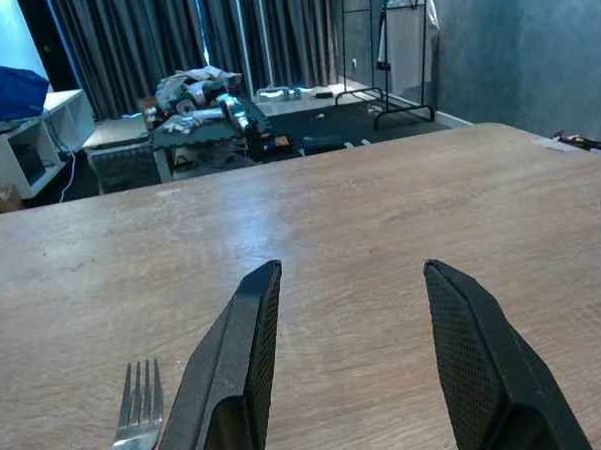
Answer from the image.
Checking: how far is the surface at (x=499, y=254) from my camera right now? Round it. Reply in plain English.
Maybe 0.31m.
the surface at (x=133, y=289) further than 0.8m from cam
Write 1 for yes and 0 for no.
0
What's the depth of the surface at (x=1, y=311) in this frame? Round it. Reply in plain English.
Somewhere near 0.32m.
